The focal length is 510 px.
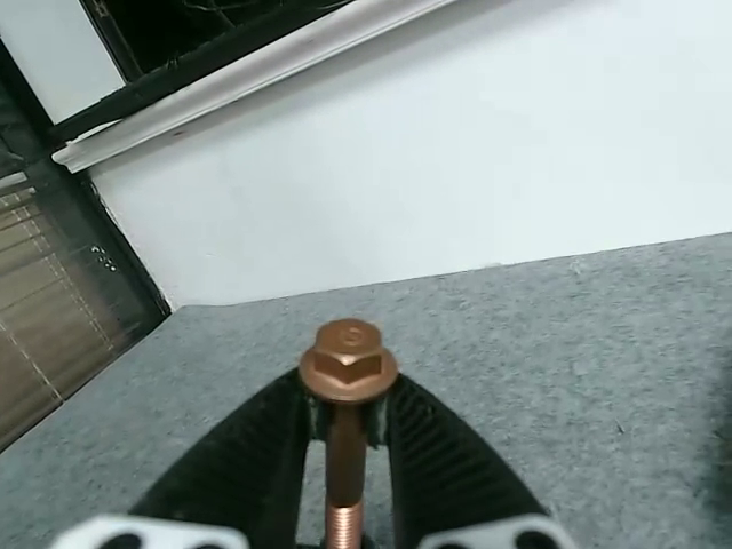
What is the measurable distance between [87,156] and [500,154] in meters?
0.526

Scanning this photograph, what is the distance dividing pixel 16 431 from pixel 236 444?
2.365 feet

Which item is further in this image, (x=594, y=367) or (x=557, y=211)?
(x=557, y=211)

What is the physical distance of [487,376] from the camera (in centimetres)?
37.4

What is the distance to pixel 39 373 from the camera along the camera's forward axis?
2.244 feet

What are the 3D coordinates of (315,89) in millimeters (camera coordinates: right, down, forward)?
(-61, -178, 497)

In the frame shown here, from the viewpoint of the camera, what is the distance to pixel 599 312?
389 mm

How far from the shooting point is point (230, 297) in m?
0.723

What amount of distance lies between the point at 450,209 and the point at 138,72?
39.2cm

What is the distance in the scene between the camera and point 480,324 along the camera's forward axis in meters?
0.438

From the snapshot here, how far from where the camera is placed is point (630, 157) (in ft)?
1.362

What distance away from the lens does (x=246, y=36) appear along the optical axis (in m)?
0.476

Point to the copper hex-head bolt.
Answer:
(349,365)

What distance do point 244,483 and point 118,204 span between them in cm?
72.8

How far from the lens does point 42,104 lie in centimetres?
68.4

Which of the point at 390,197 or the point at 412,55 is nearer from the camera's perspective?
the point at 412,55

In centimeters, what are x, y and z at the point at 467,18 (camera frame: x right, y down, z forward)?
(7.0, -20.3, 41.0)

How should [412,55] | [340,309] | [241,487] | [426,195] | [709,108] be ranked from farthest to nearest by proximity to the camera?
[340,309], [426,195], [412,55], [709,108], [241,487]
